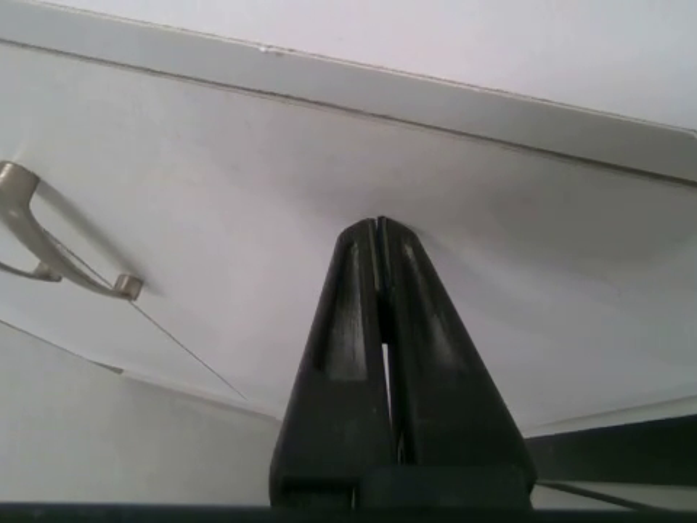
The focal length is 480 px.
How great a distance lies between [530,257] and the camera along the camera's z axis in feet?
0.44

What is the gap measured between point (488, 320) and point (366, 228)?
0.244 feet

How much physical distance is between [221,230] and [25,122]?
0.07 m

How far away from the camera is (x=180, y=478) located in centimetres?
84.7

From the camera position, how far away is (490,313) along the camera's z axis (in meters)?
0.17

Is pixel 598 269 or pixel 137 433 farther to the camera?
pixel 137 433

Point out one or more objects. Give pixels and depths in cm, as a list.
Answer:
- handles [12,183]: 15.5 cm

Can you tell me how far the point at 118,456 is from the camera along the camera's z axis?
0.85 meters

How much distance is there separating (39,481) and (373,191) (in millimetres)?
988

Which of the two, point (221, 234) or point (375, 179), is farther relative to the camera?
point (221, 234)

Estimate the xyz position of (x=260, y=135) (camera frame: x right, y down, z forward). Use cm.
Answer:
(-2.2, -3.1, 11.6)

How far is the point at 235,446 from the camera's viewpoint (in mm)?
871

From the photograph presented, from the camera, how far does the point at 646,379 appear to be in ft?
0.61

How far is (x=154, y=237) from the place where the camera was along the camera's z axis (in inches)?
7.38

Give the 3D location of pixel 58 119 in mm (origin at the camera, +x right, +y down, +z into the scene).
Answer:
(-80, -39, 131)

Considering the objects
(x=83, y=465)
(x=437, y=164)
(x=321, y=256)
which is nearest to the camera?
(x=437, y=164)

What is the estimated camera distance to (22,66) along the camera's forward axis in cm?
11.5

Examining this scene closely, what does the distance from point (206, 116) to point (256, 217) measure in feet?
0.14
